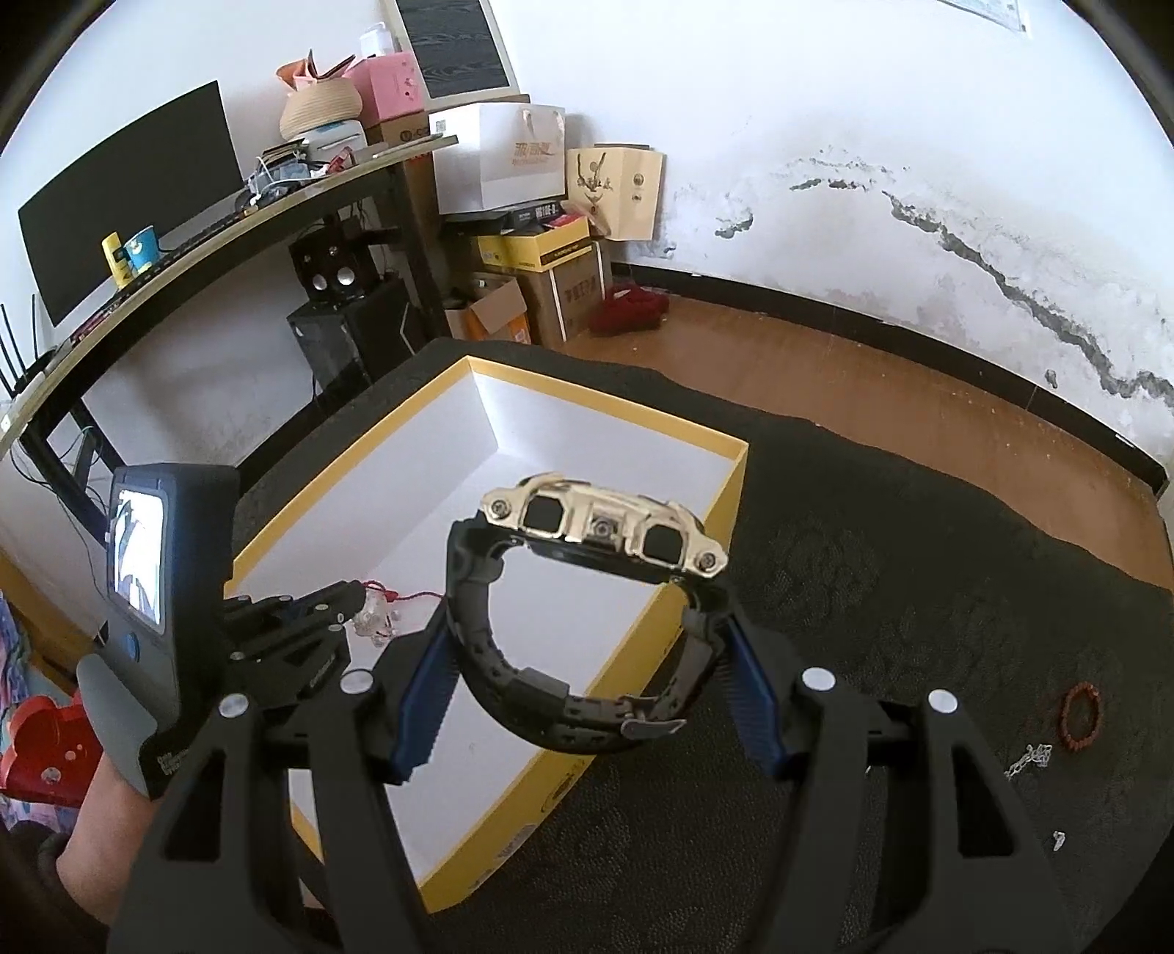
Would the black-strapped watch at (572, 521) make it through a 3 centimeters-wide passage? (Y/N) N
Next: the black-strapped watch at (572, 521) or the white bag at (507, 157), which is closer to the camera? the black-strapped watch
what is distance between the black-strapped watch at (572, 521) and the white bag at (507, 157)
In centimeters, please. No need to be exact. 135 centimeters
